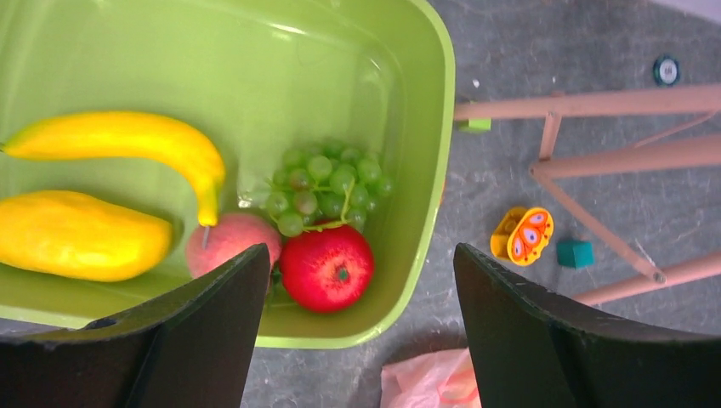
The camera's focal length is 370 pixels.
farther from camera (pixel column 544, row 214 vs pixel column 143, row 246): pixel column 544, row 214
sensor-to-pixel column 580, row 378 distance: 63mm
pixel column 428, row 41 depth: 284mm
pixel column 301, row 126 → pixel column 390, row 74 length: 95mm
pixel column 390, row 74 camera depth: 338mm
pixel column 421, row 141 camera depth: 304mm
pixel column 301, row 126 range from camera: 335mm
